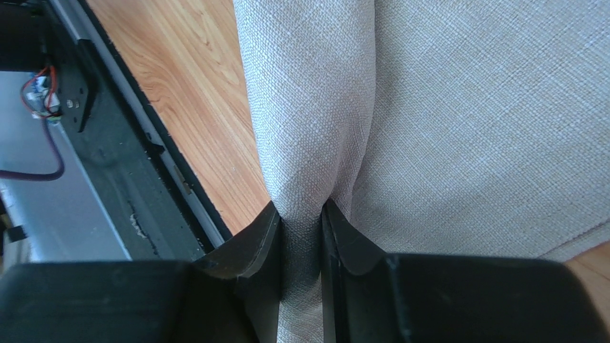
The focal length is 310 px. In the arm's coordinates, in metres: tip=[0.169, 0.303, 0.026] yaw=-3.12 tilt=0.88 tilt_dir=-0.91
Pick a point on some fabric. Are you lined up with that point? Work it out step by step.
Fabric: at (431, 101)
Where the gripper would land if lowered vertically: (317, 197)
Error right in the picture ≈ 0.053 m
Error up in the picture ≈ 0.049 m
Picture right, in the arm's axes = (cos(yaw), sin(yaw)) = (cos(-3.12), sin(-3.12)) = (-1.000, -0.022)
Picture up, in the arm's axes = (-sin(yaw), cos(yaw)) = (0.022, -1.000)
Move = error right · picture right + error up · picture up = 0.053 · (-1.000, -0.022) + 0.049 · (0.022, -1.000) = (-0.052, -0.050) m
Target = tip + move = (0.169, 0.303) + (-0.052, -0.050) = (0.117, 0.253) m
Length of the move = √((-0.052)² + (-0.050)²) = 0.072 m
Lined up (within 0.02 m)? 0.072 ≥ 0.02, so no
